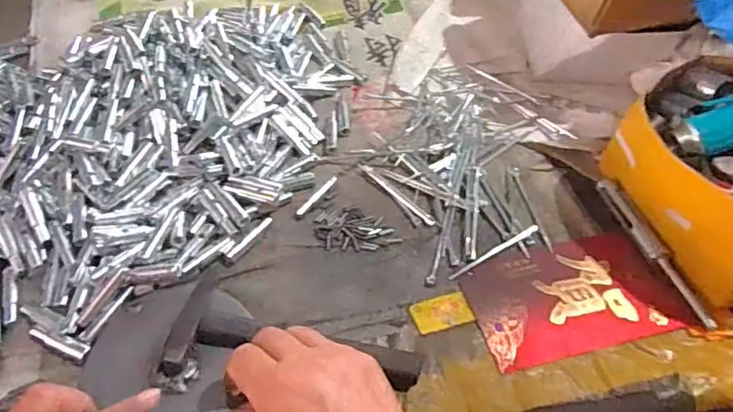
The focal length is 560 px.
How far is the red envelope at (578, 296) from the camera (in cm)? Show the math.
Edges: (485, 342), (677, 291)
True span ≈ 15.3 cm
Span in pixels = √((677 − 485)² + (342 − 291)²) = 199 px
Depth = focal length × true span / span in pixels = 560 × 15.3 / 199 = 43.1 cm
